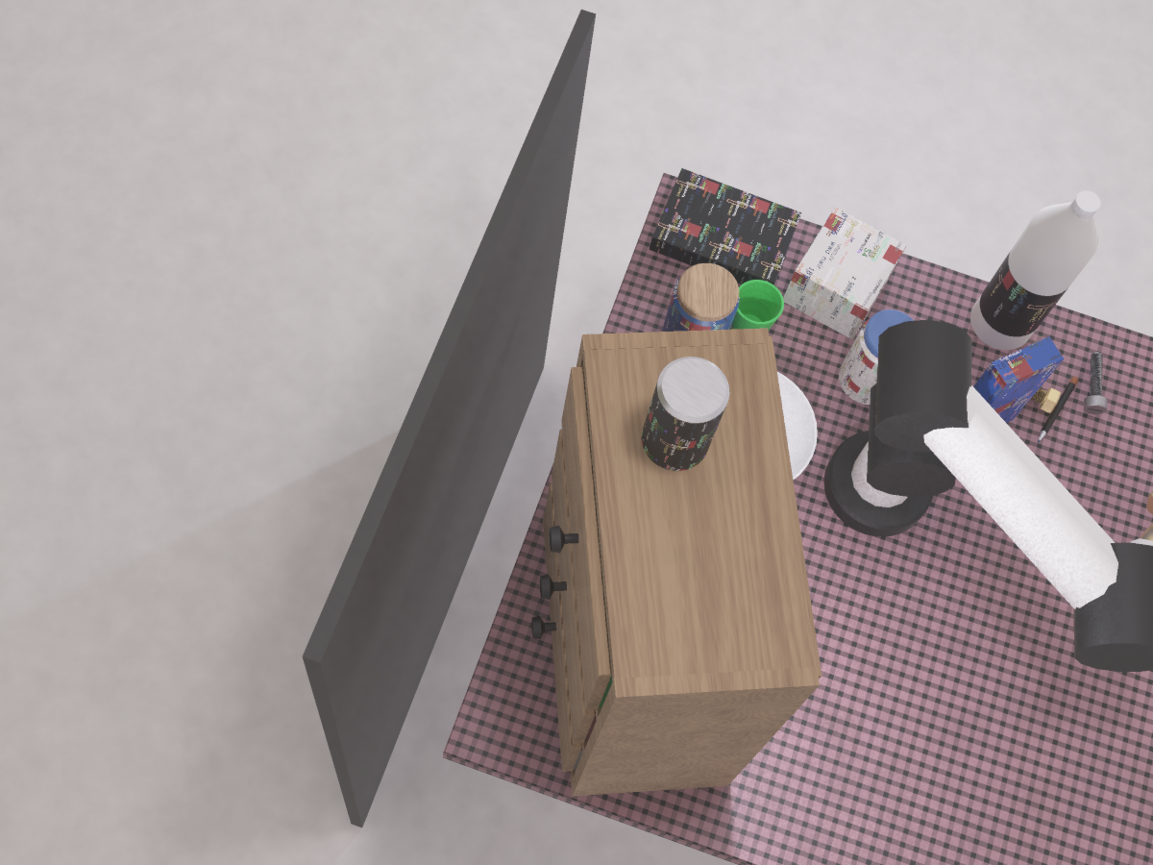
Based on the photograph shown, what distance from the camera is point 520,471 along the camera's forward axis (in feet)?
9.187

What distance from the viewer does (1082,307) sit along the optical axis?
304.2 cm

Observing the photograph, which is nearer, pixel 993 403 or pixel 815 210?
pixel 993 403

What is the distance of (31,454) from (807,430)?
1466mm

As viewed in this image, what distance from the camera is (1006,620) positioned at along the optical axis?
196.0 centimetres

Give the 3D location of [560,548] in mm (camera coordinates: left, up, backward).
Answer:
(16, -115, -1524)

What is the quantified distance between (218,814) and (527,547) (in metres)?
0.907

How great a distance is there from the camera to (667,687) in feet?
4.575

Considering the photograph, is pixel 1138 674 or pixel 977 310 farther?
pixel 977 310

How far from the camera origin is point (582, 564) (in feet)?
4.947

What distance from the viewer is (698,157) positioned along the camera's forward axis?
310.7 centimetres

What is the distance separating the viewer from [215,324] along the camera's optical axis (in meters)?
2.867

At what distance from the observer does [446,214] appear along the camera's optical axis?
3004 mm

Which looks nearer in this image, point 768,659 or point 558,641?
point 768,659

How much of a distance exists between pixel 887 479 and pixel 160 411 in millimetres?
1470

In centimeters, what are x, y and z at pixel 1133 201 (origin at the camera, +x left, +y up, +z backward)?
(-114.0, 47.3, -315.4)

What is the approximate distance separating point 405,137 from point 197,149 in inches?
16.03
